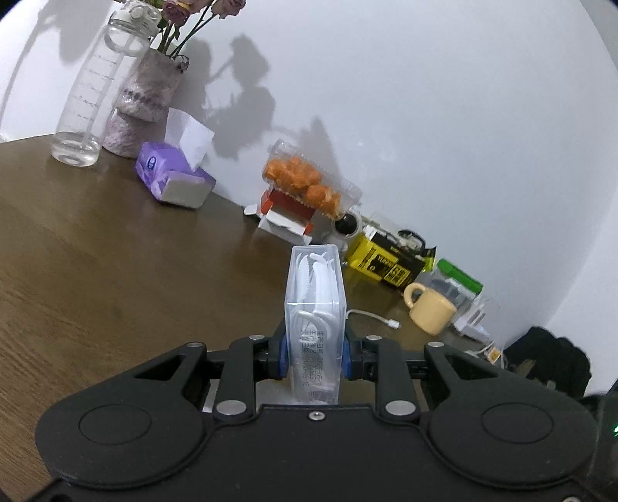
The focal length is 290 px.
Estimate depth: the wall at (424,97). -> 63.6 cm
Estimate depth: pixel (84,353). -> 14.0 cm
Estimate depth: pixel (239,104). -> 59.0 cm
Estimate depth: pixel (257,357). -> 9.8 cm
